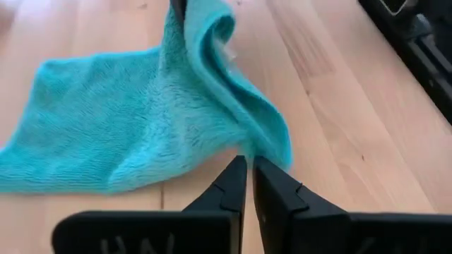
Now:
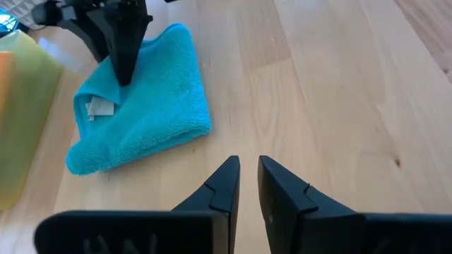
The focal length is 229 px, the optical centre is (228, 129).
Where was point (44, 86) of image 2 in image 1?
out of view
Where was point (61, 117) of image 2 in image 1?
out of view
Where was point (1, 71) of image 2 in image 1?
out of view
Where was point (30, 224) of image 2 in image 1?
out of view
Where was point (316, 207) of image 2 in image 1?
on the gripper
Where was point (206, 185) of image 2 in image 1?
on the gripper
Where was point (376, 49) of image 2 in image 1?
[262, 70]
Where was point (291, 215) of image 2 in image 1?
on the gripper
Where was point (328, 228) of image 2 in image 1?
on the gripper
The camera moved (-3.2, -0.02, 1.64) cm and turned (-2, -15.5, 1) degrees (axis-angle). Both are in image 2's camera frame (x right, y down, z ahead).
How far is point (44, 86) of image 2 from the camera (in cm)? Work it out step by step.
In image 1: out of view, so can't triangulate
Depth ≈ 34.4 cm
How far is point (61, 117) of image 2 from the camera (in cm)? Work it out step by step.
In image 1: out of view, so can't triangulate
Depth ≈ 32.2 cm
